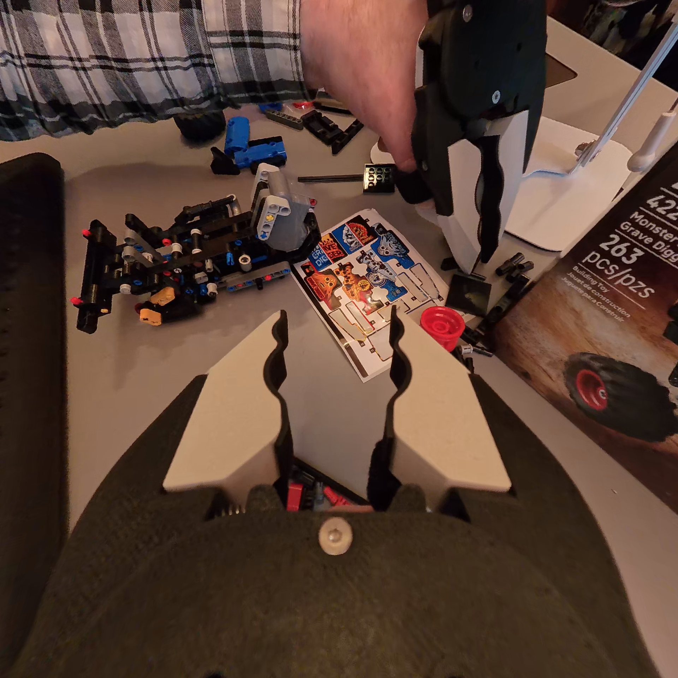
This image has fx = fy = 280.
Q1. How far into the scene is the spot at (358, 335), counting from the camera? Give it in cm. Format: JSON
A1. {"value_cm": 22.8}

Q2. Quick sanity check: the half-built black-and-blue chassis at pixel (190, 256) more than 10 cm out from the camera? Format: JSON
A2. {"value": true}

Q3. Find the distance between the spot at (181, 3) and the camera. Give it in cm. Format: JSON
A3. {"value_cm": 18.0}

